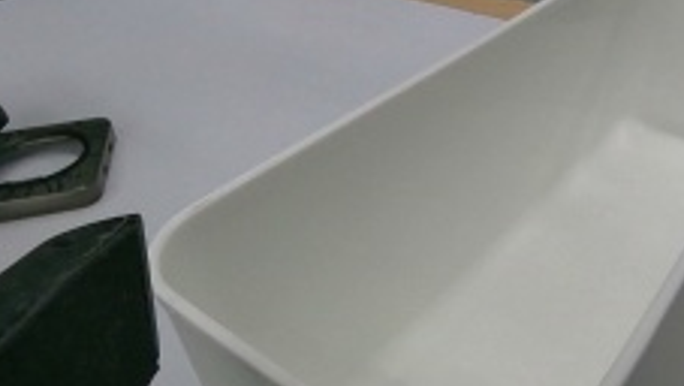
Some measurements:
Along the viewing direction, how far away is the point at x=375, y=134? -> Close to 18.7 cm.
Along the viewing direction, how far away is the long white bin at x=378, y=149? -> Close to 19.1 cm.
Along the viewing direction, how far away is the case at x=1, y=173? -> Close to 36.6 cm.
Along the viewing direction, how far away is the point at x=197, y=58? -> Close to 47.8 cm.
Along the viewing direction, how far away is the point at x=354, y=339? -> Close to 21.2 cm.
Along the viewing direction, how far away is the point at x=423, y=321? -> Close to 23.5 cm.
